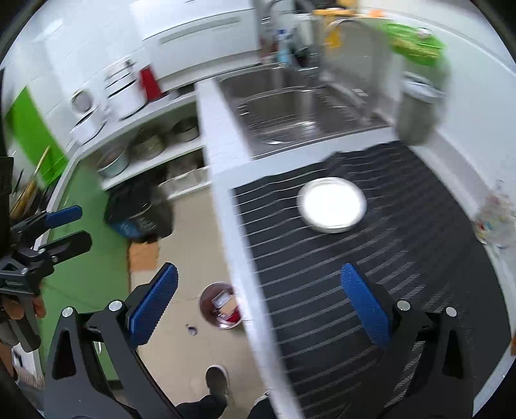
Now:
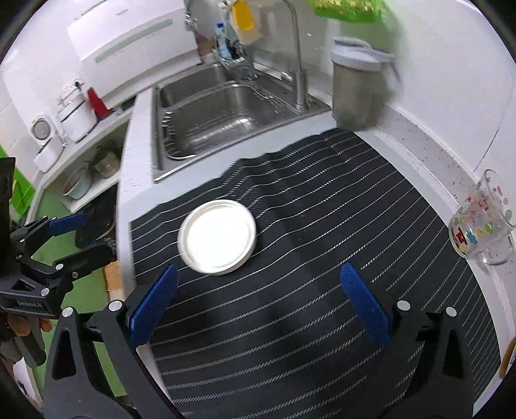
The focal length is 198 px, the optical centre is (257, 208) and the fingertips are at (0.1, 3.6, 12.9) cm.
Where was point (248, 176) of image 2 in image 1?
[344, 165]
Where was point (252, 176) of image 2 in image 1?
[347, 165]
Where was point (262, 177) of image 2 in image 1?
[355, 167]
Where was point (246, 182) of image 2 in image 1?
[345, 168]
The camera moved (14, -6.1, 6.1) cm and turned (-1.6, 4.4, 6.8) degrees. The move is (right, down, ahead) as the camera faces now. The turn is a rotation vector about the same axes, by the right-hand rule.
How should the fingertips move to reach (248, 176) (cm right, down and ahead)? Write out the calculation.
In image 1: (344, 165)
Lens distortion: too large to triangulate
Depth by eye ~ 27.8 cm
Right of the camera = (x - centre x) * depth / focal length = (248 - 257) * 27.8 / 198 = -1.3 cm
Down from the camera = (y - centre y) * depth / focal length = (176 - 208) * 27.8 / 198 = -4.5 cm
Offset = (right, down, depth) - fingertips = (-1.3, -4.5, 27.8) - (0.1, 3.6, 12.9) = (-1.4, -8.1, 14.9) cm
If I closed now, would that point be between the fingertips? no
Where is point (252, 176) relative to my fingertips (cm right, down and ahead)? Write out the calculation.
In image 1: (347, 165)
Lens distortion: too large to triangulate
Depth by eye ~ 27.9 cm
Right of the camera = (x - centre x) * depth / focal length = (252 - 257) * 27.9 / 198 = -0.7 cm
Down from the camera = (y - centre y) * depth / focal length = (176 - 208) * 27.9 / 198 = -4.5 cm
Offset = (right, down, depth) - fingertips = (-0.7, -4.5, 27.9) - (0.1, 3.6, 12.9) = (-0.8, -8.1, 15.0) cm
If I closed now, would that point be between the fingertips? no
